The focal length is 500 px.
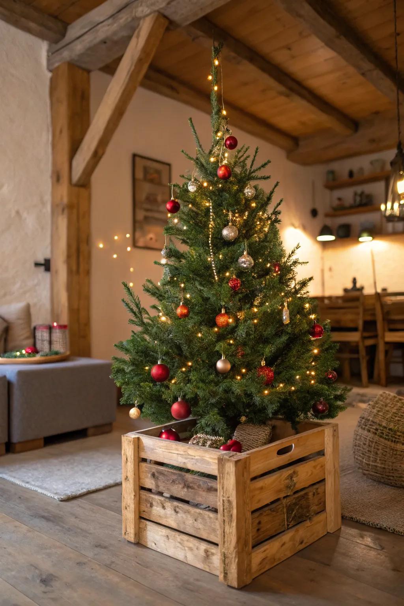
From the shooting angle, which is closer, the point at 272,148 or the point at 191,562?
the point at 191,562

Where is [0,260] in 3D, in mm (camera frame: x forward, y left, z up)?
(3502, 1412, 294)

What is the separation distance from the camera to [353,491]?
2.01 meters

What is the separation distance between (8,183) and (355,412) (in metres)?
2.96

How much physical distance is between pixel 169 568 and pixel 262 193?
130cm

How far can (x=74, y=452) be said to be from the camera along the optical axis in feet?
8.70

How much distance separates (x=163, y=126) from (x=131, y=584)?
4060 millimetres

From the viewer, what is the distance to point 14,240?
3.58m

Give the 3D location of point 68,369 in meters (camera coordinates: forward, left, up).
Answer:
(2.91, 0.77, -0.38)

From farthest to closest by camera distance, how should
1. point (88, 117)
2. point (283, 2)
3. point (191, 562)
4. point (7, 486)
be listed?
point (88, 117)
point (283, 2)
point (7, 486)
point (191, 562)

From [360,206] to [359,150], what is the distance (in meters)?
0.76

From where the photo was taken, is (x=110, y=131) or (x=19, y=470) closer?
(x=19, y=470)

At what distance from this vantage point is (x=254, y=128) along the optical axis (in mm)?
5418

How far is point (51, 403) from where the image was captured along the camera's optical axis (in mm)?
2814

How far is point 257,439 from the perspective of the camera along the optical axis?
64.5 inches

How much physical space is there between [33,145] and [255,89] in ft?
7.32

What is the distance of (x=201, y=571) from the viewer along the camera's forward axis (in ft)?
4.64

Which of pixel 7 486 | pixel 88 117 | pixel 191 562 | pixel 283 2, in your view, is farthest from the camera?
pixel 88 117

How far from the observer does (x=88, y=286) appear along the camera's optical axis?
3.84m

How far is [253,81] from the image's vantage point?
15.1ft

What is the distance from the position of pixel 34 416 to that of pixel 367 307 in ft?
10.7

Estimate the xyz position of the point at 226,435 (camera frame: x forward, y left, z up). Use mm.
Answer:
(1707, -83, -451)

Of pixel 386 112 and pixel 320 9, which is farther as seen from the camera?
pixel 386 112
